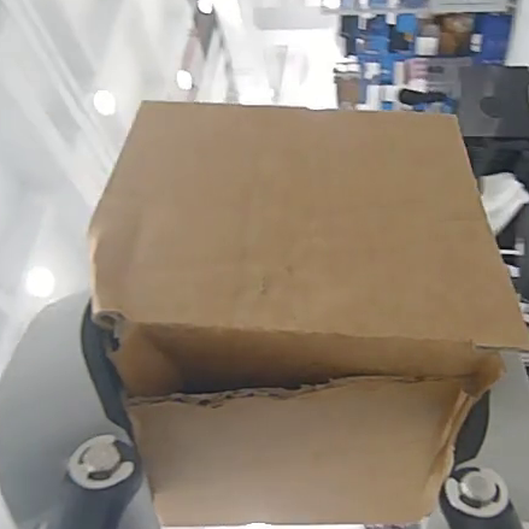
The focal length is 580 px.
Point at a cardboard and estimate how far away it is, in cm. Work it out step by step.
Pixel: (301, 286)
Endpoints: (95, 315), (519, 309)
Span in the image = √((519 − 95)² + (315 − 309)²) = 424 px
True span ≈ 7.4 cm
Distance from the camera = focal length × true span ÷ span in the image = 580 × 7.4 ÷ 424 = 10.1 cm
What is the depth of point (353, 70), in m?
7.399
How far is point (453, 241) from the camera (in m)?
0.111
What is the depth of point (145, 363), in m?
0.103
